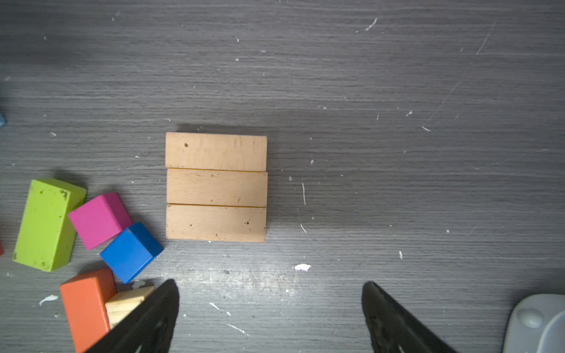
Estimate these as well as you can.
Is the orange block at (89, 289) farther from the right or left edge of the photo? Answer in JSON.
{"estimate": "right"}
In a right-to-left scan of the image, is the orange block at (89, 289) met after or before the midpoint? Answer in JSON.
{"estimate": "after"}
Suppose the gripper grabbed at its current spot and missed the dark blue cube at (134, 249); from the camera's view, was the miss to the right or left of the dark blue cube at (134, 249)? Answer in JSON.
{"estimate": "right"}
